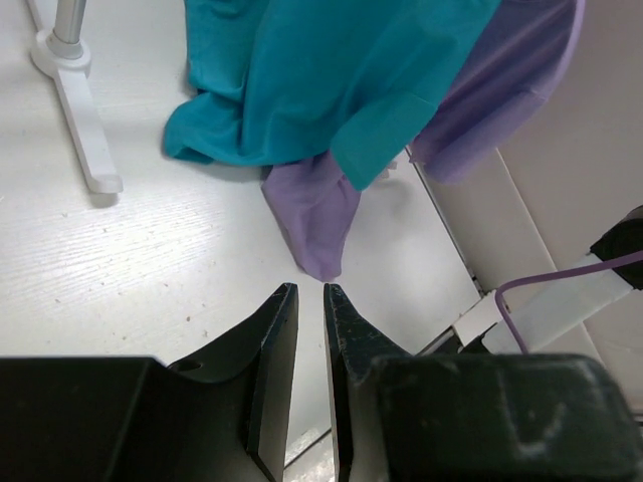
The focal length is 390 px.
Say how far the surface at (32, 155) is from the surface at (265, 401).
Around 47.5 cm.
How far into the scene is the surface at (74, 267), counting from the camera?
Around 40.8 cm.
From where this photo was taken, how far away is the surface at (226, 304)?
Around 49.1 cm.
which is nearer, the surface at (305, 386) or the surface at (32, 155)
The surface at (32, 155).
